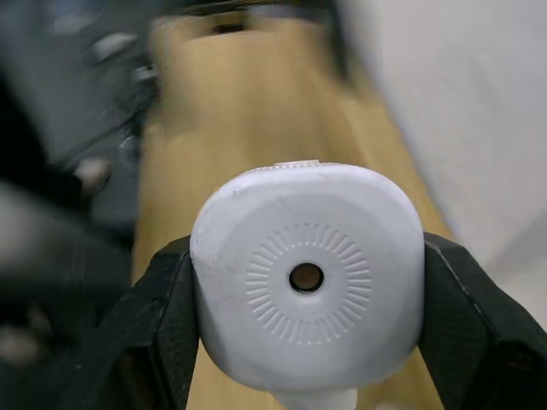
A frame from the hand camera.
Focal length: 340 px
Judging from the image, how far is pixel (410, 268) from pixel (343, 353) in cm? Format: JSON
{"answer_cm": 2.6}
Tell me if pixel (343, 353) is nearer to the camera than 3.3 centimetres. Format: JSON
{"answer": false}
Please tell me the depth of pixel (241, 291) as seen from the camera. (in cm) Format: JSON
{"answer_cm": 8.0}
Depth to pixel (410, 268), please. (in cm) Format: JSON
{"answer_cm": 7.8}
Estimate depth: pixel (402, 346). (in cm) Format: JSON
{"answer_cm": 8.0}
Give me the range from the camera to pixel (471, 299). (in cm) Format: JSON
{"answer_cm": 6.3}
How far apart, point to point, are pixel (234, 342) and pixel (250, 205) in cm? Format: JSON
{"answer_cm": 3.4}
